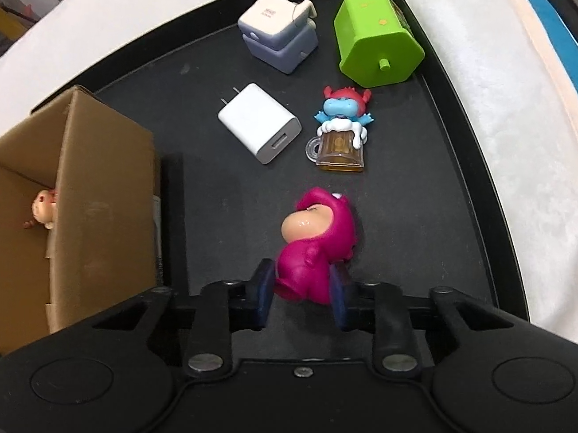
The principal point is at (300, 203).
Query: how far is the magenta figurine from the camera along each axis (x right, y forward, z up)? give three numbers in cm.
Result: 0.8, 17.7, -1.1
Query: Give the position of the white charger in the camera frame (x right, y forward, z up), in cm.
Result: -2.9, 21.7, 4.7
